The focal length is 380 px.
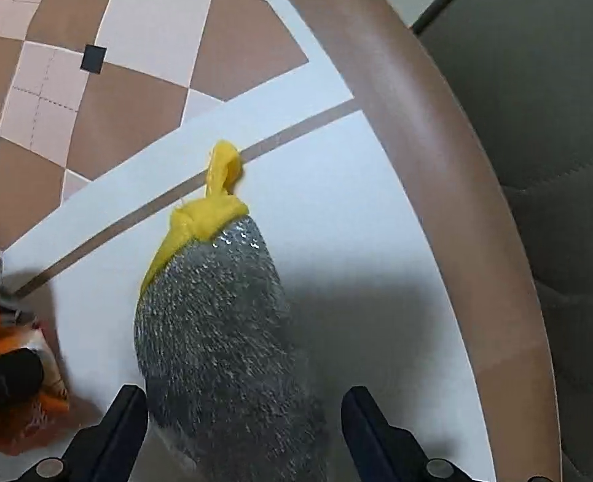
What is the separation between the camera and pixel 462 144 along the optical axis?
0.11 m

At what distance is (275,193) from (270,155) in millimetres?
12

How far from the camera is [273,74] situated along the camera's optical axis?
0.366ft

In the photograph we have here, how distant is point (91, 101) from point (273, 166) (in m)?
0.07

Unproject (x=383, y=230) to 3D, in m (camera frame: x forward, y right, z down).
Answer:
(0.111, 0.026, -0.004)

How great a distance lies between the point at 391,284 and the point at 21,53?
0.17m

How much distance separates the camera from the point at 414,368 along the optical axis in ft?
0.36

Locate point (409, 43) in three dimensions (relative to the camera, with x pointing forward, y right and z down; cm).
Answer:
(11.2, 4.0, -6.7)

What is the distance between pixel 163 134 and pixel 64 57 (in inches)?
2.40

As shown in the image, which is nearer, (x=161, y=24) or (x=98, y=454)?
(x=98, y=454)

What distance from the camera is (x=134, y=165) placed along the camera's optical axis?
11.4 cm

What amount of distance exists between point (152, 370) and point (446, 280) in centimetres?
9.4

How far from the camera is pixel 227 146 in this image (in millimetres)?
112

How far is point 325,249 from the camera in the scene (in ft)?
0.37

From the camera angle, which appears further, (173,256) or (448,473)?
(173,256)

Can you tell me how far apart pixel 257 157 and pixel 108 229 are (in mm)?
55

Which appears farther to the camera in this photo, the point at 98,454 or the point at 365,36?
the point at 365,36

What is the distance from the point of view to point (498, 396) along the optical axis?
10.9 centimetres

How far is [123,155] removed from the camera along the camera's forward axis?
0.372ft

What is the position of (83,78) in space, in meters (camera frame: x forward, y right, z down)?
(0.115, -0.076, -0.064)

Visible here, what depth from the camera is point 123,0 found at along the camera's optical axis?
0.11m
